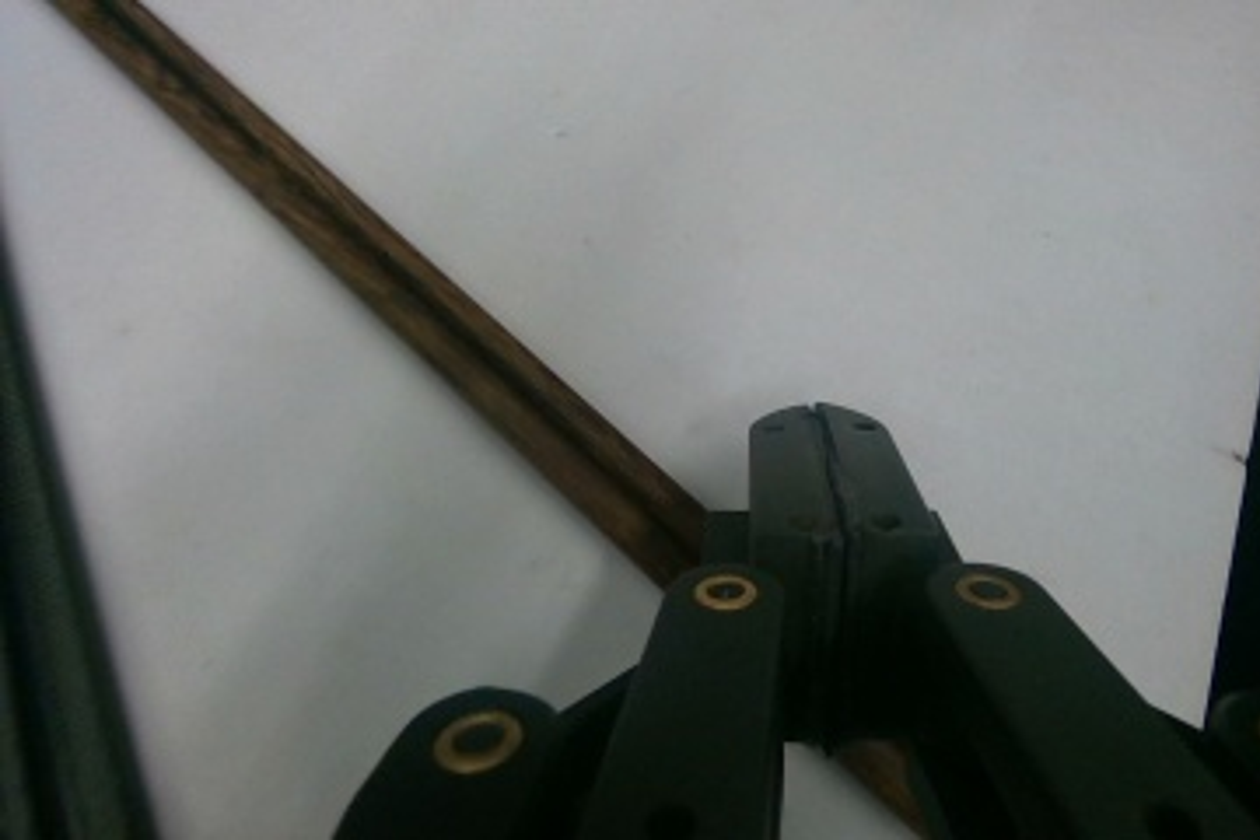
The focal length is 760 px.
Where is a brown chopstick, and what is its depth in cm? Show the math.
Location: (631, 498)
Endpoints: (360, 296), (408, 245)
Span in the image = √((408 - 360)² + (296 - 245)²) = 70 px
Actual span ≈ 1.1 cm
Depth = focal length × actual span / span in the image = 760 × 1.1 / 70 = 11.9 cm
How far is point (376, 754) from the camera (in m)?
0.104
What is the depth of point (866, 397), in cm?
12.9
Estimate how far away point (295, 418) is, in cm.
11.6
